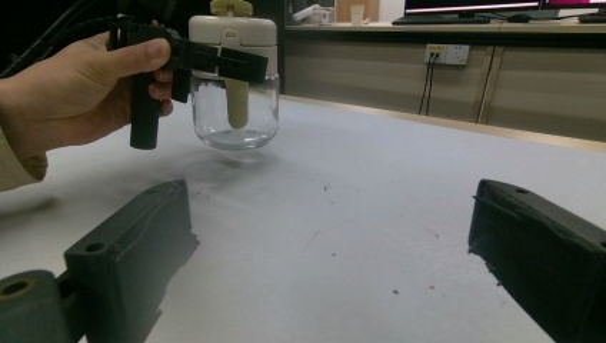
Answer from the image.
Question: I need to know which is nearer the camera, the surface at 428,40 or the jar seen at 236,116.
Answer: jar seen at 236,116

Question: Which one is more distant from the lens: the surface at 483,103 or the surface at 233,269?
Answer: surface at 483,103

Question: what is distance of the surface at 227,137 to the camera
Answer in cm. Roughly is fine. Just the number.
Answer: 30

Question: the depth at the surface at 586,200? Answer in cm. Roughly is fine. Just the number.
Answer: 25

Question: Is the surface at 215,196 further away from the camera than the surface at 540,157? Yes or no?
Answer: No

